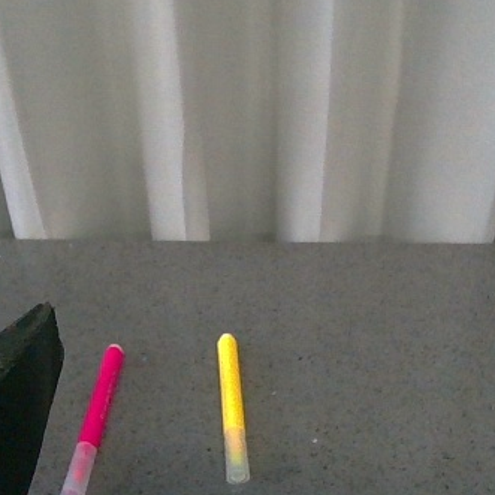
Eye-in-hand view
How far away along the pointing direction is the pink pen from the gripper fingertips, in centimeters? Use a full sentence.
Ignoring sideways offset, the pink pen is ahead of the fingertips along the tool axis by 19.9 centimeters.
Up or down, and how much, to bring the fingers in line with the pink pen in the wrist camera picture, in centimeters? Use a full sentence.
Aligning the fingers with the pink pen, as seen in the wrist camera, takes a vertical move of 28.8 centimeters down.
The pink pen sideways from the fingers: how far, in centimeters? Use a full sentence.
The lateral shift required before the jaws line up with the pink pen is 11.8 centimeters left.
